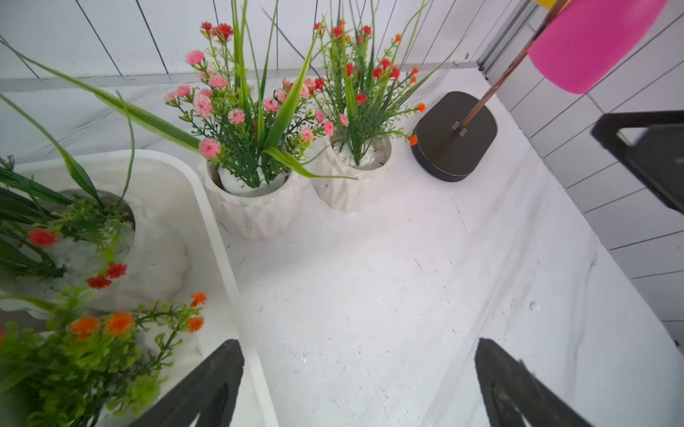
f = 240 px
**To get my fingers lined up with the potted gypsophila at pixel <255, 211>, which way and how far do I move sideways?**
left: 8.4 centimetres

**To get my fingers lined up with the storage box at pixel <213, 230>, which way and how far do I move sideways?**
left: 10.7 centimetres

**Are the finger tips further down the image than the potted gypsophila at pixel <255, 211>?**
yes

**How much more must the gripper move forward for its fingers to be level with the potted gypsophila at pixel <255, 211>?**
12.6 centimetres

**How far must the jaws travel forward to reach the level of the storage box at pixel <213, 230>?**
9.7 centimetres

